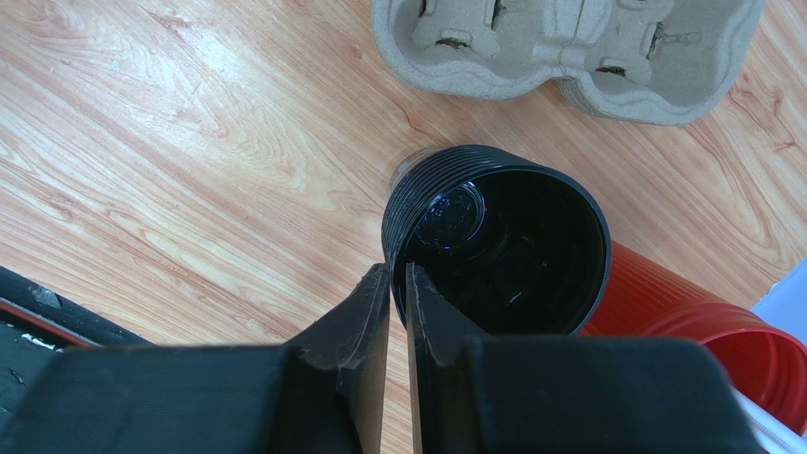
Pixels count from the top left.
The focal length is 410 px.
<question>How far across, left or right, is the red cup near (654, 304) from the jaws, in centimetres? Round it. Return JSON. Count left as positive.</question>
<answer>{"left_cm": -13}</answer>
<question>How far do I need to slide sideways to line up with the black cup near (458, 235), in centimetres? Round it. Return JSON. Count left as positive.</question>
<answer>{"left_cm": -4}</answer>
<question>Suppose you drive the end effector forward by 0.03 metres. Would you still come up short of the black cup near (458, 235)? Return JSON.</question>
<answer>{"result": true}</answer>
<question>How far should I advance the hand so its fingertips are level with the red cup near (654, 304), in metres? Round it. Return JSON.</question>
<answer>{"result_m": 0.02}</answer>
